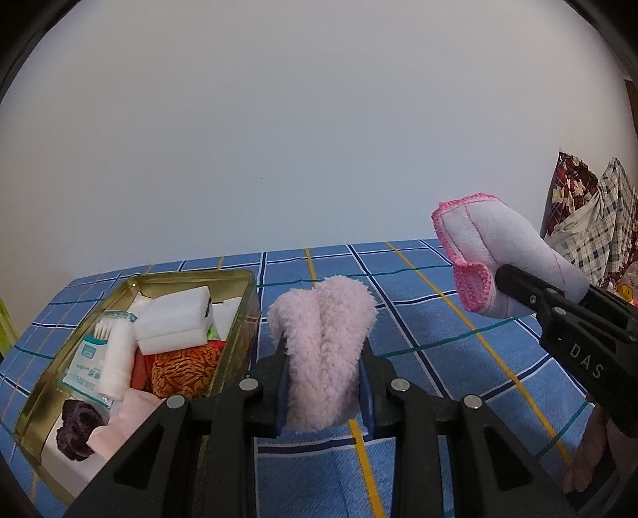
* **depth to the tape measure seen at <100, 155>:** Tape measure not found
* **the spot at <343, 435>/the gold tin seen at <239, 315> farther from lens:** The gold tin seen at <239, 315>
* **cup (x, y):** No cup in this image
